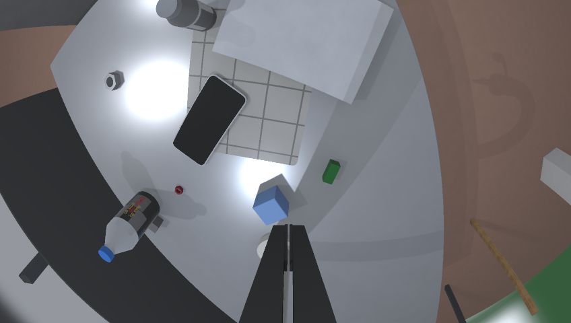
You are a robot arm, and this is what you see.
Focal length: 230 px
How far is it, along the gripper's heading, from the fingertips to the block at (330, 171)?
9.9 in

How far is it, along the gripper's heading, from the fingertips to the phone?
10.6 in

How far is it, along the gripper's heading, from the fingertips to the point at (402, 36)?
10.4 in

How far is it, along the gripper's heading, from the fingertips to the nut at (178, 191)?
11.0 in

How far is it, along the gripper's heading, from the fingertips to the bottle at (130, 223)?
6.9 in

